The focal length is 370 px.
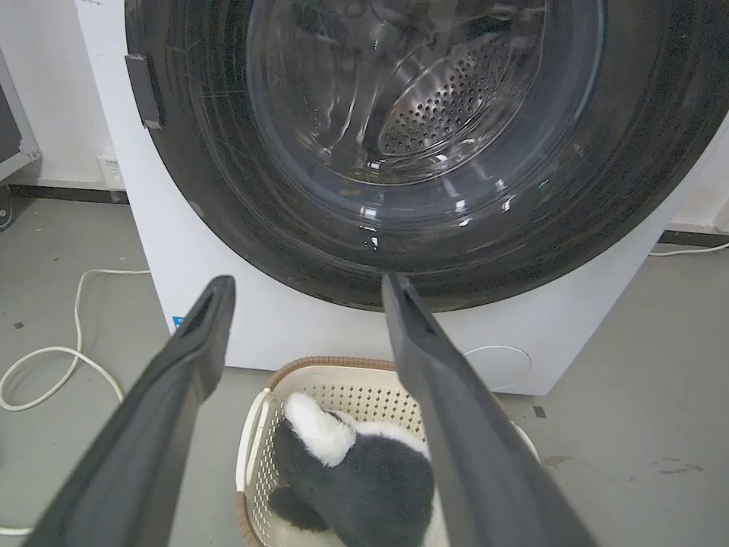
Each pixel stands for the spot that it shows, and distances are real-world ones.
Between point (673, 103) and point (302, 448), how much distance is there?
48.0 centimetres

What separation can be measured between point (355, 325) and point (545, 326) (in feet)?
0.828

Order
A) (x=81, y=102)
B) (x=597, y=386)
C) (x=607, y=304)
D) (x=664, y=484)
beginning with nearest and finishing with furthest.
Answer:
(x=607, y=304), (x=664, y=484), (x=597, y=386), (x=81, y=102)

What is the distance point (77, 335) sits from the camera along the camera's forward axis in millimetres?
644

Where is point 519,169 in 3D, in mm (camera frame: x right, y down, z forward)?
(157, -106, 393)

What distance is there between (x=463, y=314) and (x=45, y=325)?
776mm

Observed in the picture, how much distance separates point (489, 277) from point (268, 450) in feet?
1.093

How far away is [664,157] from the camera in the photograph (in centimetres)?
32.7

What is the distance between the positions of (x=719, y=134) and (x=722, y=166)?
816 mm

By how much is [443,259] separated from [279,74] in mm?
248

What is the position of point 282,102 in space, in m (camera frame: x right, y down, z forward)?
(-0.082, -0.171, 0.358)

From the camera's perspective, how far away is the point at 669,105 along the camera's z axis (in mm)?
307

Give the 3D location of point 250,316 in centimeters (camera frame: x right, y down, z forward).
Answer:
(-16.3, 6.2, 51.5)

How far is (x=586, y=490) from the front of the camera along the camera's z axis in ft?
1.818

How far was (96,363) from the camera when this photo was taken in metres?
0.603

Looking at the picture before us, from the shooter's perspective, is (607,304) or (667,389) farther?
(667,389)

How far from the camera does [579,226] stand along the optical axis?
372 millimetres

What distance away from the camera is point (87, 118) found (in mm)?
861

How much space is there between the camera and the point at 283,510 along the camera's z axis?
449 millimetres

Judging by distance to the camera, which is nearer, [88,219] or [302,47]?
[302,47]

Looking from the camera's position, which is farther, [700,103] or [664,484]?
[664,484]

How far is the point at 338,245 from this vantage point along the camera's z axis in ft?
1.330

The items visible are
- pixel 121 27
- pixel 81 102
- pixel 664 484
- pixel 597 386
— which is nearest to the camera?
pixel 121 27
